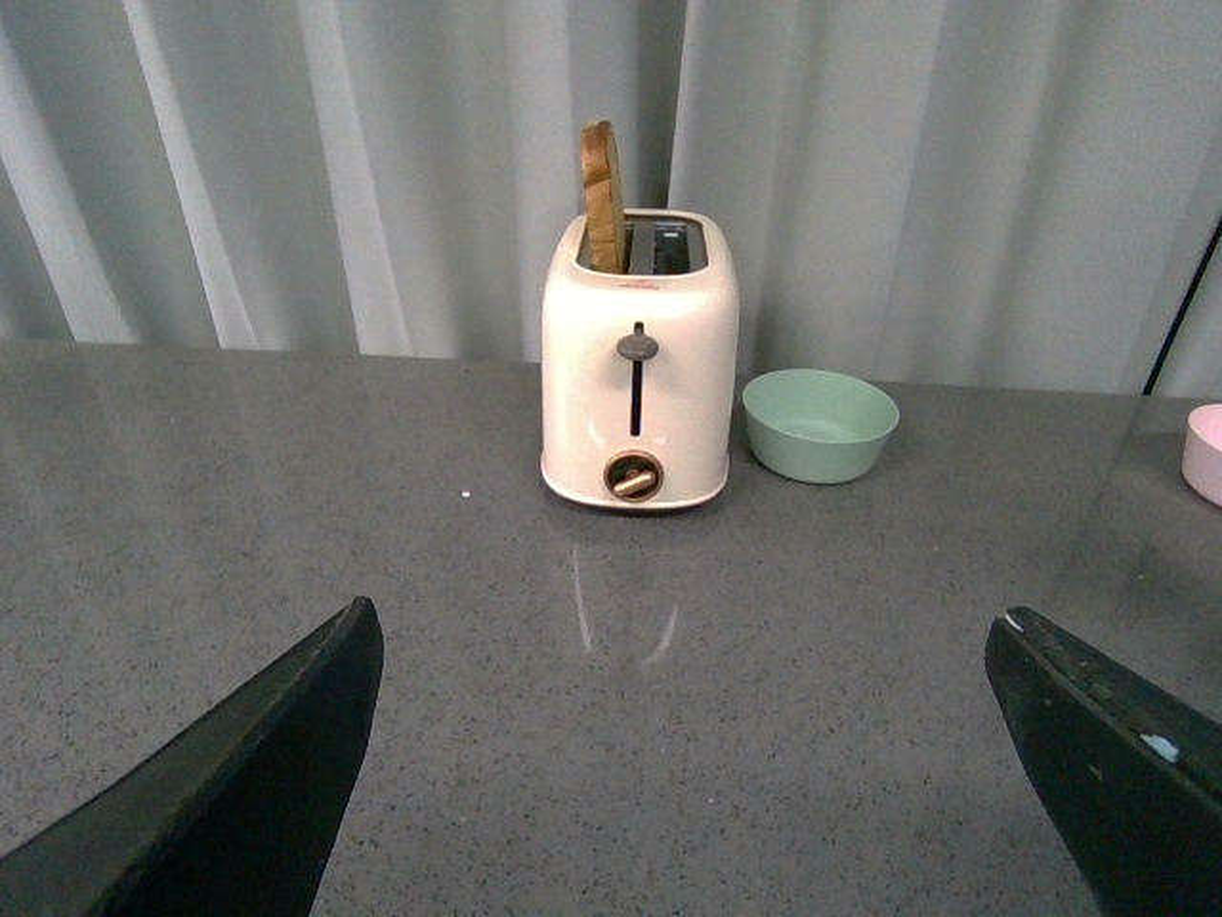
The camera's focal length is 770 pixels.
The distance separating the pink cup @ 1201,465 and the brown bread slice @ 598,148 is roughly 51.0 cm.
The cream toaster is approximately 12.4 cm in width.
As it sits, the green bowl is 4.7 cm tall.
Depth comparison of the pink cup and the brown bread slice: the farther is the pink cup.
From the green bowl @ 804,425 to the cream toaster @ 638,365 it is 24.5 cm.
